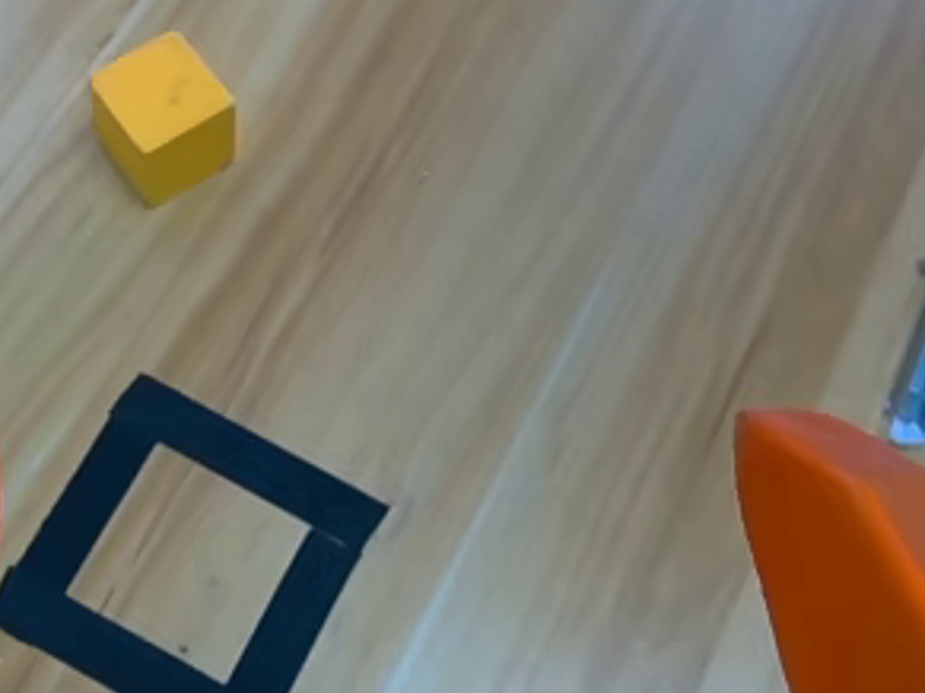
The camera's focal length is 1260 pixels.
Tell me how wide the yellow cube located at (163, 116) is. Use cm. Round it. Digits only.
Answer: 5
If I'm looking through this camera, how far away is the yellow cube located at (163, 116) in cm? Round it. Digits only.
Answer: 45
